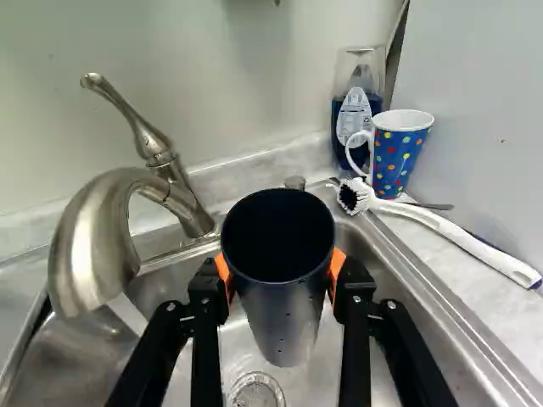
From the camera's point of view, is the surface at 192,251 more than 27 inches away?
No
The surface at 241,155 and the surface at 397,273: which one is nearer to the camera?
Between the surface at 241,155 and the surface at 397,273, the lens is nearest to the surface at 397,273.
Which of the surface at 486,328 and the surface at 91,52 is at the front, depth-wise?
Comparing the surface at 486,328 with the surface at 91,52, the nearer to the camera is the surface at 486,328.
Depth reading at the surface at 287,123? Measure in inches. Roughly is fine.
In camera coordinates, the surface at 287,123 has a depth of 16 inches.
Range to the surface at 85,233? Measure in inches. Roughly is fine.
The depth of the surface at 85,233 is 5 inches.
